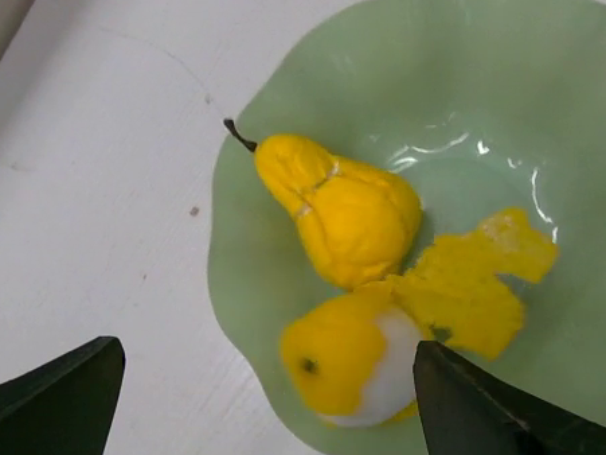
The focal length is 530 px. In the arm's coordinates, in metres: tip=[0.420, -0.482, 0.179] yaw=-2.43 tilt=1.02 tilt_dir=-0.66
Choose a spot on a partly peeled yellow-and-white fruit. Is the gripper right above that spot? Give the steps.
Partly peeled yellow-and-white fruit: pixel (351, 357)
Where the gripper would land: (315, 351)
Error right in the image ≈ 0.014 m
Error up in the image ≈ -0.003 m
Image right, in the arm's axes = (cos(yaw), sin(yaw)) = (cos(-2.43), sin(-2.43)) = (-0.757, -0.653)
Image up, in the arm's axes = (-sin(yaw), cos(yaw)) = (0.653, -0.757)
Move = error right × image right + error up × image up = 0.014 × (-0.757, -0.653) + (-0.003) × (0.653, -0.757) = (-0.013, -0.007) m
New position = tip + move = (0.420, -0.482) + (-0.013, -0.007) = (0.407, -0.489) m
Distance to move = √((-0.013)² + (-0.007)²) = 0.015 m
Lined up (within 0.02 m)? 0.015 < 0.02, so yes
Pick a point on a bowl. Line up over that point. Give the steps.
Bowl: pixel (563, 125)
Where the gripper would land: (315, 351)
Error right in the image ≈ 0.103 m
Error up in the image ≈ 0.106 m
Image right, in the arm's axes = (cos(yaw), sin(yaw)) = (cos(-2.43), sin(-2.43)) = (-0.757, -0.653)
Image up, in the arm's axes = (-sin(yaw), cos(yaw)) = (0.653, -0.757)
Move = error right × image right + error up × image up = 0.103 × (-0.757, -0.653) + 0.106 × (0.653, -0.757) = (-0.009, -0.148) m
New position = tip + move = (0.420, -0.482) + (-0.009, -0.148) = (0.411, -0.630) m
Distance to move = √((-0.009)² + (-0.148)²) = 0.148 m
Lined up before moving (within 0.02 m)? 0.148 ≥ 0.02, so no
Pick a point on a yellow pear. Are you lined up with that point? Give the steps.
Yellow pear: pixel (344, 209)
Where the gripper would land: (315, 351)
Error right in the image ≈ 0.005 m
Error up in the image ≈ 0.063 m
Image right, in the arm's axes = (cos(yaw), sin(yaw)) = (cos(-2.43), sin(-2.43)) = (-0.757, -0.653)
Image up, in the arm's axes = (-sin(yaw), cos(yaw)) = (0.653, -0.757)
Move = error right × image right + error up × image up = 0.005 × (-0.757, -0.653) + 0.063 × (0.653, -0.757) = (0.037, -0.051) m
New position = tip + move = (0.420, -0.482) + (0.037, -0.051) = (0.457, -0.533) m
Distance to move = √(0.037² + (-0.051)²) = 0.063 m
Lined up (within 0.02 m)? 0.063 ≥ 0.02, so no
